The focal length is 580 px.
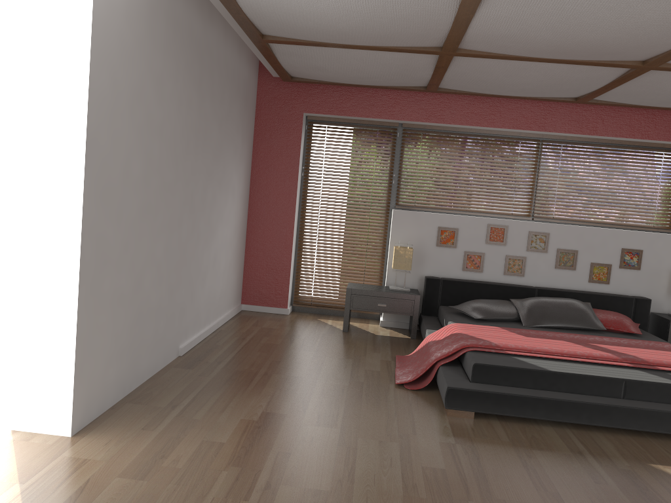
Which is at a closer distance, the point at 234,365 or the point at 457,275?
the point at 234,365

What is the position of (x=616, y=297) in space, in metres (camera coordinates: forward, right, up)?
(5.58, 2.70, -0.44)

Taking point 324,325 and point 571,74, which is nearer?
point 571,74

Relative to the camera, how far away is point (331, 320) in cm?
602

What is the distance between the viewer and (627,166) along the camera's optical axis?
19.4ft

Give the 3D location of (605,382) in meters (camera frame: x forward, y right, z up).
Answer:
(3.56, 1.66, -0.80)

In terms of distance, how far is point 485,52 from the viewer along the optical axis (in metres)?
4.13

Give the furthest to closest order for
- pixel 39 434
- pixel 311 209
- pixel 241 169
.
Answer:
pixel 311 209 > pixel 241 169 > pixel 39 434

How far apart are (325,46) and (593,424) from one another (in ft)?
10.2

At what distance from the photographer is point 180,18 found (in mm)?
3680

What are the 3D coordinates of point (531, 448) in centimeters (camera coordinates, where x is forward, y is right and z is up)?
(314, 106, -107)

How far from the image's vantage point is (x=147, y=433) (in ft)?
9.53

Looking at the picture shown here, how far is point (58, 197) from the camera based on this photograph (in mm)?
2695

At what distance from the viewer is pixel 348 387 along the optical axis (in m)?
3.90

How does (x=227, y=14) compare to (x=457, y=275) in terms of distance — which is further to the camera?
(x=457, y=275)

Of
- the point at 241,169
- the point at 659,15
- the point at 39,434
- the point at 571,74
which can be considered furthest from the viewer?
the point at 241,169

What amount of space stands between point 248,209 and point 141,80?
9.60 ft

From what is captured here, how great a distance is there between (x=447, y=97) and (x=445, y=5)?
2.66 metres

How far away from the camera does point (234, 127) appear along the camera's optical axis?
17.2ft

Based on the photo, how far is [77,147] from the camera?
2669 millimetres

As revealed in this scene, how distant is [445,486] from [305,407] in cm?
108

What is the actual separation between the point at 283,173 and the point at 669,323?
3.95 metres

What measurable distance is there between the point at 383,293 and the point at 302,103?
2112mm
